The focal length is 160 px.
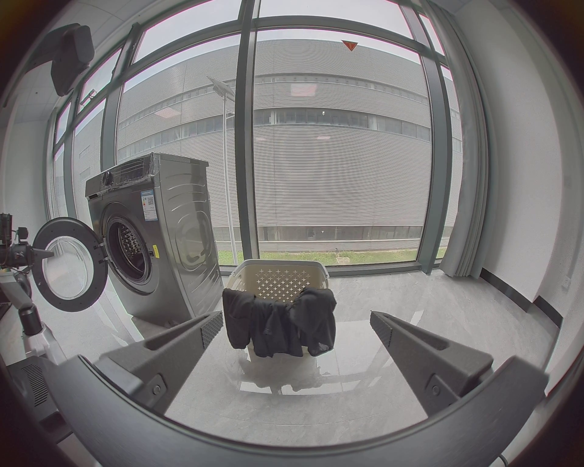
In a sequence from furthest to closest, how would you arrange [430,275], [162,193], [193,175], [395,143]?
[430,275]
[395,143]
[193,175]
[162,193]

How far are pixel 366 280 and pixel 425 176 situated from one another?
98.4cm

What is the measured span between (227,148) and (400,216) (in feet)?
4.619

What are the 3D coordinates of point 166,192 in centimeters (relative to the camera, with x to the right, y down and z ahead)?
(-46.8, -15.2, 48.4)

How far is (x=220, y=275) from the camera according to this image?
0.946 m

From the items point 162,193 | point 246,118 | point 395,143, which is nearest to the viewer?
point 162,193

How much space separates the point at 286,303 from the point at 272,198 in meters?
0.772

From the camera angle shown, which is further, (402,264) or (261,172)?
(402,264)

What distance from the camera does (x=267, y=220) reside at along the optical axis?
114.1cm

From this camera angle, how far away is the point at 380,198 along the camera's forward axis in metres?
1.083

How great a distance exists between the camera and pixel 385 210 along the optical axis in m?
1.111

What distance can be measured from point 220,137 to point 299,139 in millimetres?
551

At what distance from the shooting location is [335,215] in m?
1.126

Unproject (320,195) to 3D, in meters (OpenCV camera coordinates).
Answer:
(0.199, -0.263, 1.081)

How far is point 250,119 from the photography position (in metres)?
0.887

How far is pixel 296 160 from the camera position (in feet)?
3.292

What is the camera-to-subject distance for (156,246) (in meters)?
0.486

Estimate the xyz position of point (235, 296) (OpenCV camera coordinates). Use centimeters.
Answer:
(-18.6, 20.8, 47.9)

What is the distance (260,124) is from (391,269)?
1496 millimetres

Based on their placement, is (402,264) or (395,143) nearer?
(395,143)

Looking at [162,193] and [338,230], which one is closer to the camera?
[162,193]

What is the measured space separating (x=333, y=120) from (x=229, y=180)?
2.720ft

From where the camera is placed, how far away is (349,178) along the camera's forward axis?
103.9 cm
